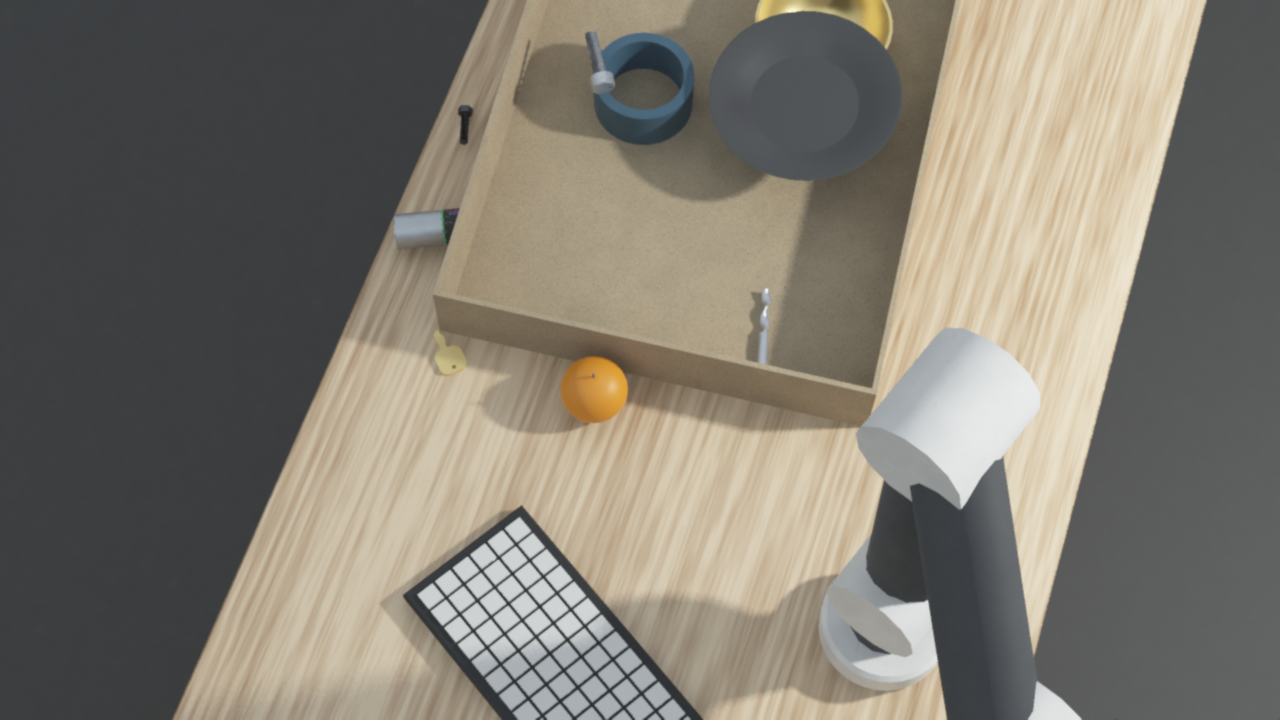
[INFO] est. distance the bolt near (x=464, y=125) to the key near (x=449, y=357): 0.24 m.
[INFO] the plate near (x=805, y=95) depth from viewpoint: 1.88 m.
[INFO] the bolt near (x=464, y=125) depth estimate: 1.92 m.
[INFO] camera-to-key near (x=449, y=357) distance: 1.82 m.
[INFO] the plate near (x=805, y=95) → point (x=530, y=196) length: 0.28 m.
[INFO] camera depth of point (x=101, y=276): 2.61 m.
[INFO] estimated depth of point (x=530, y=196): 1.89 m.
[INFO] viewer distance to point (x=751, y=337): 1.84 m.
